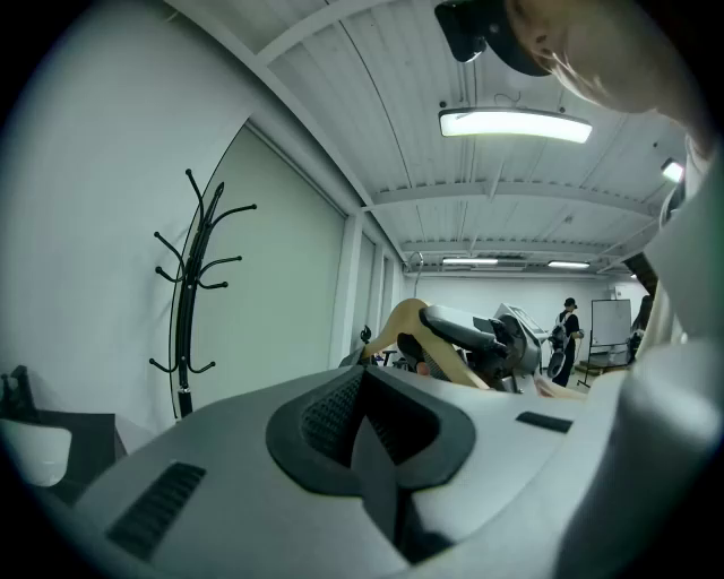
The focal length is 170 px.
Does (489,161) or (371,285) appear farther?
(371,285)

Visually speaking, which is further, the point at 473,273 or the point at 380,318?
the point at 473,273

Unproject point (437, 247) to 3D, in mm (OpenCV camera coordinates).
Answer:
(1472, -803, 3203)

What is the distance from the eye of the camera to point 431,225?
2.68 metres

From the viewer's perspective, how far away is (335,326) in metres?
1.94

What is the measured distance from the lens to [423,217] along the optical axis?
2.48 m

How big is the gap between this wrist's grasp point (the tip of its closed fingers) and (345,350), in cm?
195.3

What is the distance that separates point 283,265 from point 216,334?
2.300ft

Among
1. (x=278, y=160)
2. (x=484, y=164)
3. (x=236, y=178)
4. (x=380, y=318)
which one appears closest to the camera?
(x=236, y=178)

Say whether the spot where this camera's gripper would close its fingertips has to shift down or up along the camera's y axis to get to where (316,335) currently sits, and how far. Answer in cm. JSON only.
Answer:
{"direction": "down", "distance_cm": 44.4}

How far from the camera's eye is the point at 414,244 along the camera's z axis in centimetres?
337.1

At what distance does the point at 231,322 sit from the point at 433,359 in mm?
1192

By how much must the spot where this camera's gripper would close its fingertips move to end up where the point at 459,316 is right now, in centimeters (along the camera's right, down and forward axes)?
(9.9, -2.1, 6.4)

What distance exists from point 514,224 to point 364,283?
265.1 cm

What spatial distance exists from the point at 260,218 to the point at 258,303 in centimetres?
60.9

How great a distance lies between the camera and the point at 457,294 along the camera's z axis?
399.2 cm

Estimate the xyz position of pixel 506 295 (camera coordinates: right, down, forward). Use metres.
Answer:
(3.519, 0.209, 3.494)

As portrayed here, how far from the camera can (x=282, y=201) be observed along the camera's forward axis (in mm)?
1222

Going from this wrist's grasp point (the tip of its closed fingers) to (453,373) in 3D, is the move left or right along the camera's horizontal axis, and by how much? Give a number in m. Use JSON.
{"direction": "right", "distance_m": 0.081}

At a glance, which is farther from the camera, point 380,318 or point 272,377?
point 380,318

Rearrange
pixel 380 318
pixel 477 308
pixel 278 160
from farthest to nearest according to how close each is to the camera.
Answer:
pixel 477 308, pixel 380 318, pixel 278 160

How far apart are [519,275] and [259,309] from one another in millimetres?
4941

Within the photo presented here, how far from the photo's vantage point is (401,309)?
223 millimetres

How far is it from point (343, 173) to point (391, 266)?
2278 millimetres

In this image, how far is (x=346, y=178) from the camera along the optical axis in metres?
1.69

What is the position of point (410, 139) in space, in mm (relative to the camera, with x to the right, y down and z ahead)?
(420, -1332, 1227)

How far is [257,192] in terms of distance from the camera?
1012mm
